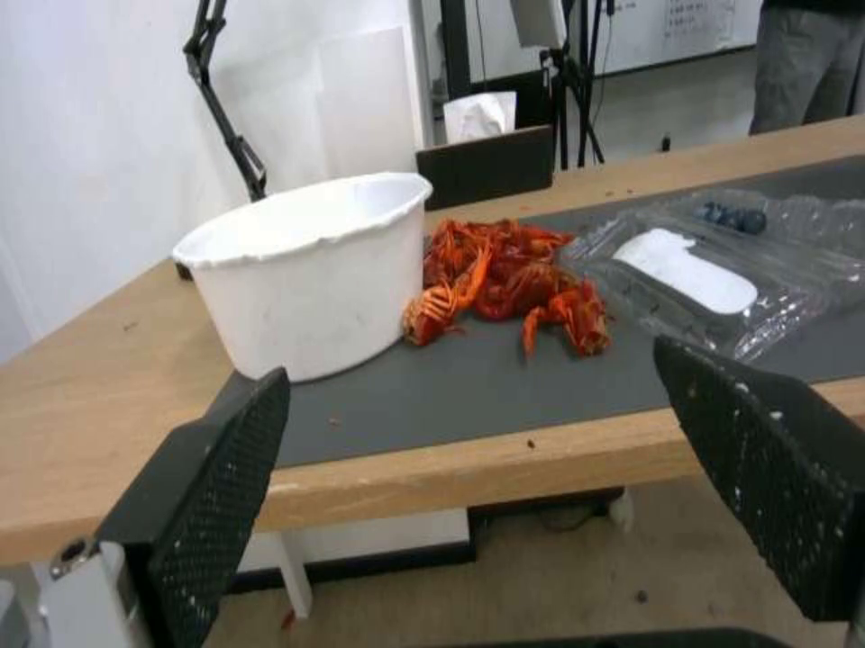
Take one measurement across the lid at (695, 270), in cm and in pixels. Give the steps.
True size ≈ 11.6 cm
Opposite edges: (632, 237), (753, 302)
Apparent size = sqrt((753 - 632)^2 + (302 - 237)^2) = 137 px
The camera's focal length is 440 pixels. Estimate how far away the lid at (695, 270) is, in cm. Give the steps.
Distance = focal length * true size / apparent size = 440 * 11.6 / 137 = 37.3 cm
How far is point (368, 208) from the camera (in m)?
0.499
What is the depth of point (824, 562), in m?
0.069
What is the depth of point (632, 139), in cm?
271.3
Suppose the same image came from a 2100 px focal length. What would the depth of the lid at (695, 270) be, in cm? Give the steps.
Distance = focal length * true size / apparent size = 2100 * 11.6 / 137 = 177.8 cm
